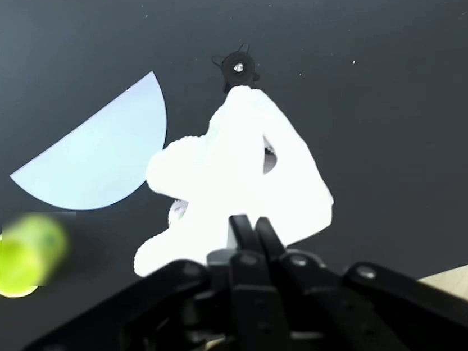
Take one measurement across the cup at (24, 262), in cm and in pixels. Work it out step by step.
Actual size: about 8.2 cm
Endpoints: (1, 234), (41, 282)
Size in the image = sqrt((41 - 1)^2 + (282 - 234)^2) = 62 px
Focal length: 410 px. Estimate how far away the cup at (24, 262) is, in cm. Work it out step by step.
Distance from the camera = focal length * actual size / size in the image = 410 * 8.2 / 62 = 54.2 cm
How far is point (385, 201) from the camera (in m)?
0.58
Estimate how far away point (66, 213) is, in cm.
62.0
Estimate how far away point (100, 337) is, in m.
0.09
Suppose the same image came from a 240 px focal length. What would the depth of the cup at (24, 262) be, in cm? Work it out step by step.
Distance from the camera = focal length * actual size / size in the image = 240 * 8.2 / 62 = 31.7 cm
